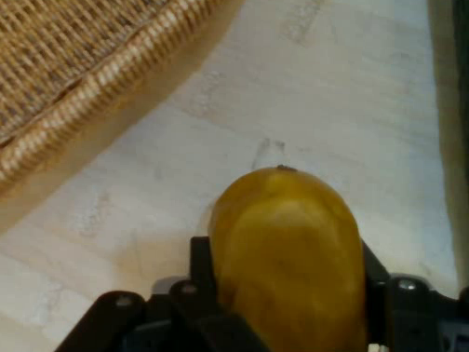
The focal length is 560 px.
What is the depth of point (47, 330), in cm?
25.6
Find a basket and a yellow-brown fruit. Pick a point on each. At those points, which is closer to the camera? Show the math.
Basket: pixel (8, 47), depth ≈ 27.8 cm
Yellow-brown fruit: pixel (286, 242), depth ≈ 15.0 cm
Comparison: 15.0 < 27.8
Closer to the camera: yellow-brown fruit
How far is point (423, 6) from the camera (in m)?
0.246
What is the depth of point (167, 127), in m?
0.262
